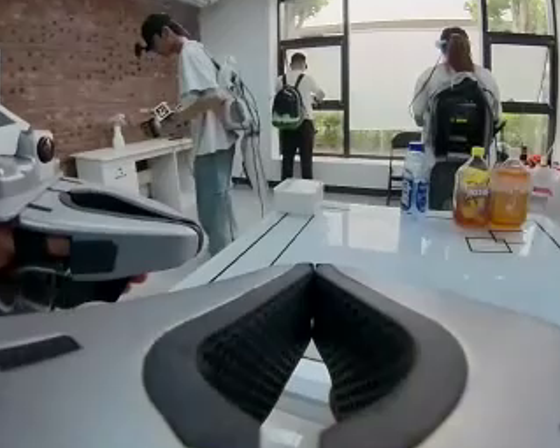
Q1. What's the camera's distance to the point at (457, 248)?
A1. It's about 1.8 feet away.

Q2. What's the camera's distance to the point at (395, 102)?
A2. It's about 9.1 feet away.

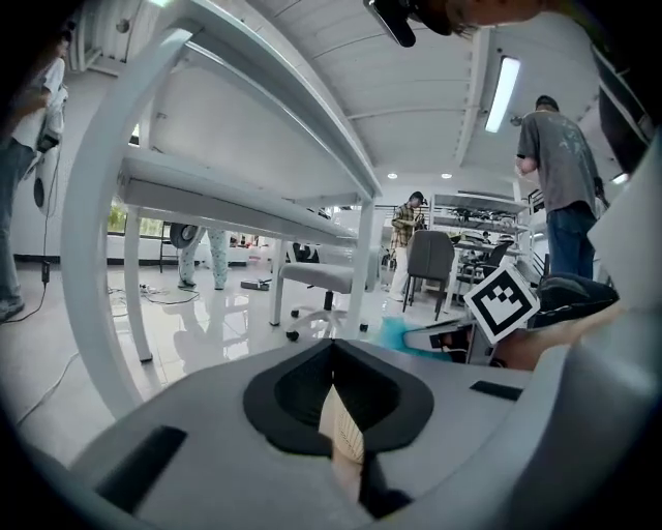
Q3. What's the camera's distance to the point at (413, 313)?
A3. It's about 5.1 feet away.

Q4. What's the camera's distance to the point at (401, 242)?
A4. It's about 6.6 feet away.

